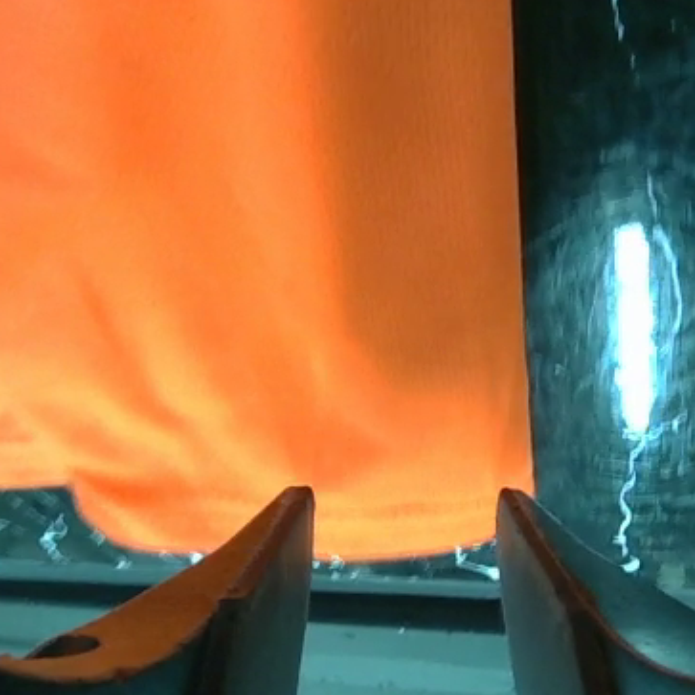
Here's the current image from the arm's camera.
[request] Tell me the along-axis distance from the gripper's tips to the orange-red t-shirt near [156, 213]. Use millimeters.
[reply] 28 mm
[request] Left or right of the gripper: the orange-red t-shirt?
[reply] left
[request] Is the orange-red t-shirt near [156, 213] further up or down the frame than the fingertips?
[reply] up
